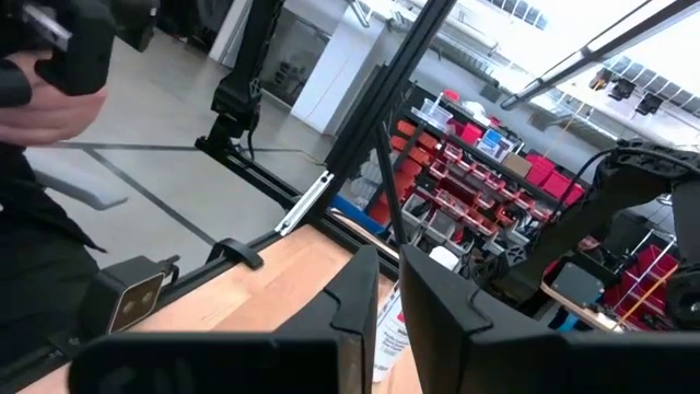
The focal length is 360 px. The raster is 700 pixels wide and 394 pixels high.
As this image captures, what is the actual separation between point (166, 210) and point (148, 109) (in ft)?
5.606

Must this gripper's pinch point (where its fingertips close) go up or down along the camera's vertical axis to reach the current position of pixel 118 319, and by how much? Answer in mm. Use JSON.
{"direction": "down", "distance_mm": 68}

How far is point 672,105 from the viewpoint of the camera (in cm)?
352.3

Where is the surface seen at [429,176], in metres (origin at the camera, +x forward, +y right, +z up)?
(2.448, 0.538, 0.150)

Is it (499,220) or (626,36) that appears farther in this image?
(626,36)

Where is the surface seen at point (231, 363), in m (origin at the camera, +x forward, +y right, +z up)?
(0.035, -0.012, -0.017)

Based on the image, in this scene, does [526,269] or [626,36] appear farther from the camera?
[626,36]

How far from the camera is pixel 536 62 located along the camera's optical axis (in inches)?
152.11

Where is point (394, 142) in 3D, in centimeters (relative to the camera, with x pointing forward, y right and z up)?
(266.5, 32.2, 41.8)

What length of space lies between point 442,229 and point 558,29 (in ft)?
8.418

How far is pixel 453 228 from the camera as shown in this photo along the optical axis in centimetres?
223.6

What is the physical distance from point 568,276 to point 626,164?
1.839 metres

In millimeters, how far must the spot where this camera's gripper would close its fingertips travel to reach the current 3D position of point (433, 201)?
2261

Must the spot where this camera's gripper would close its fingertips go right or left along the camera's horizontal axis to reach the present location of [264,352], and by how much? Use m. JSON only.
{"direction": "left", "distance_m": 0.019}

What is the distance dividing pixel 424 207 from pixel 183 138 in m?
2.183

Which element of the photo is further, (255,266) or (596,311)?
(596,311)

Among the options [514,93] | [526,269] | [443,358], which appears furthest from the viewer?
[514,93]

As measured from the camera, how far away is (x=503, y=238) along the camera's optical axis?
2122 millimetres

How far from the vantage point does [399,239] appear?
25.35 inches

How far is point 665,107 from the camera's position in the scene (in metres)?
3.539

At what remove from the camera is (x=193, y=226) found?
2.031 metres

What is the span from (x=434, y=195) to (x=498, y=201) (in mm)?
395

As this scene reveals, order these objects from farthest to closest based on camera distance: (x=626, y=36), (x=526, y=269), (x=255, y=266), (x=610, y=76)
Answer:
(x=610, y=76) → (x=626, y=36) → (x=526, y=269) → (x=255, y=266)

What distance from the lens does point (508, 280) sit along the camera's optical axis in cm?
60.1

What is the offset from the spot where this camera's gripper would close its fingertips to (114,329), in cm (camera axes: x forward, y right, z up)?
(14.7, -18.4, -7.8)

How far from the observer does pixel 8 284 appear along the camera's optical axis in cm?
47.2

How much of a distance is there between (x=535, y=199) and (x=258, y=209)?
74.96 inches
